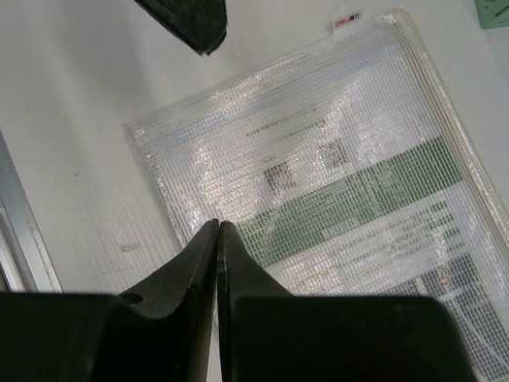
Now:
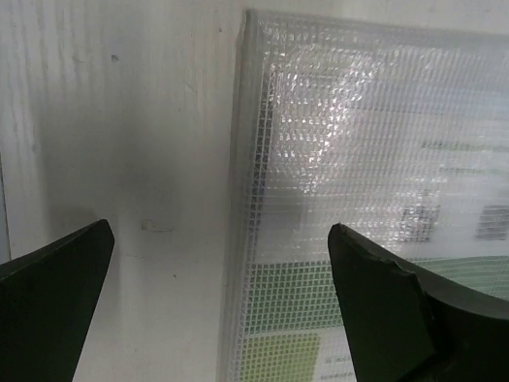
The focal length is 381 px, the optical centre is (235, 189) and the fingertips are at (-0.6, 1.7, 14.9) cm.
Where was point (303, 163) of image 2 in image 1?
[188, 176]
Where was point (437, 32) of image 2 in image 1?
[216, 83]
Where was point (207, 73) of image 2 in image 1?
[119, 160]
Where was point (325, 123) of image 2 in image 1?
[186, 151]
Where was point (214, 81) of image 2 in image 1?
[124, 162]
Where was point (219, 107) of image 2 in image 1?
[131, 171]
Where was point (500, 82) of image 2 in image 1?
[268, 84]
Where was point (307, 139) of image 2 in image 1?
[182, 163]
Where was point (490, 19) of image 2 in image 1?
[243, 63]
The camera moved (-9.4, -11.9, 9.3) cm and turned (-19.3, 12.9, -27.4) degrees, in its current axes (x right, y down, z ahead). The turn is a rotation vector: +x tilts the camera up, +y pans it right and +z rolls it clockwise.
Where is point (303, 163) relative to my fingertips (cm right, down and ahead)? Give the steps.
In image 1: (188, 176)
Lens distortion: small
Without the rotation = (188, 176) rotated by (19.3, -12.9, 27.4) degrees = (138, -5)
Shift in y = -5 − 163 = -168 px
Pixels from centre = -5 − 189 = -194 px
Depth = (focal length × move down − pixels from centre × move ahead) ÷ shift = (381 × (-11.9) − (-194) × 9.3) ÷ (-168) = (-4533.9 − (-1804.2)) ÷ (-168) = -2729.7 ÷ (-168) = 16.2 cm
Right of the camera = (x − centre x) × depth ÷ focal length = (303 − 235) × 16.2 ÷ 381 = 2.9 cm
Down from the camera = (y − centre y) × depth ÷ focal length = (163 − 189) × 16.2 ÷ 381 = -1.1 cm
Offset = (right, down, depth) − fingertips = (2.9, -1.1, 16.2) − (-0.6, 1.7, 14.9) = (3.5, -2.8, 1.3) cm
Is that point where the fingertips would close? no
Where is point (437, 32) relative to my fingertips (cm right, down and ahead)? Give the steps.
In image 1: (216, 83)
Lens distortion: small
Without the rotation = (216, 83) rotated by (19.3, -12.9, 27.4) degrees = (216, -95)
Shift in x = 216 − 437 = -221 px
Pixels from centre = 216 − 235 = -19 px
Depth = (focal length × move right − pixels from centre × move ahead) ÷ shift = (381 × (-9.4) − (-19) × 9.3) ÷ (-221) = (-3581.4 − (-176.7)) ÷ (-221) = -3404.7 ÷ (-221) = 15.4 cm
Right of the camera = (x − centre x) × depth ÷ focal length = (437 − 235) × 15.4 ÷ 381 = 8.2 cm
Down from the camera = (y − centre y) × depth ÷ focal length = (32 − 189) × 15.4 ÷ 381 = -6.3 cm
Offset = (right, down, depth) − fingertips = (8.2, -6.3, 15.4) − (-0.6, 1.7, 14.9) = (8.8, -8.0, 0.5) cm
Is that point where the fingertips would close? no
